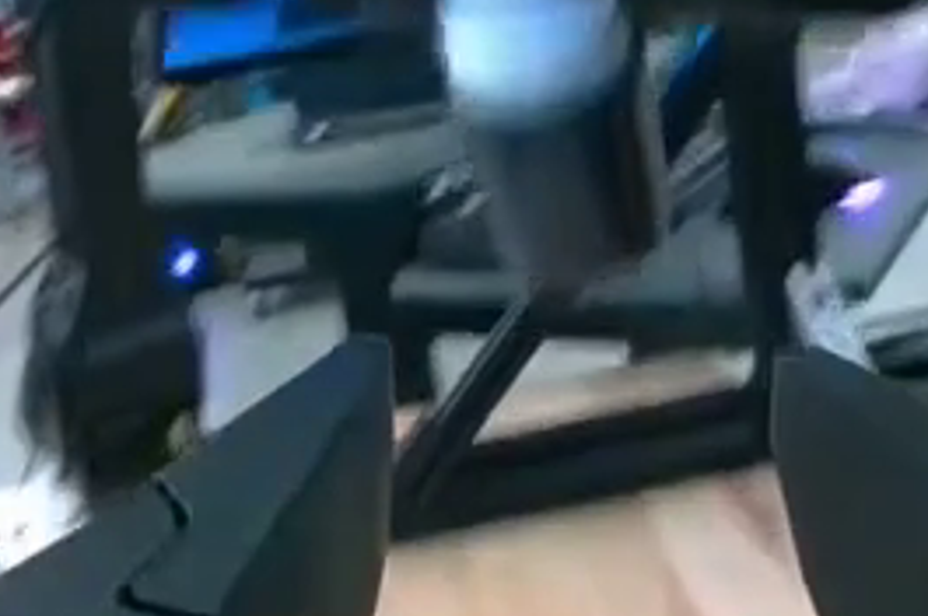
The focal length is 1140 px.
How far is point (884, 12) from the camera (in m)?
0.156
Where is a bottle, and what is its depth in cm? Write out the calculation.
Location: (555, 106)
Endpoints: (444, 43), (617, 0)
Span in pixels = √((617 − 444)² + (43 − 0)²) = 178 px
Real span ≈ 1.6 cm
Distance from the camera = focal length × real span / span in pixels = 1140 × 1.6 / 178 = 10.2 cm
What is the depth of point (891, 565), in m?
0.082
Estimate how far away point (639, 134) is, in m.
0.109
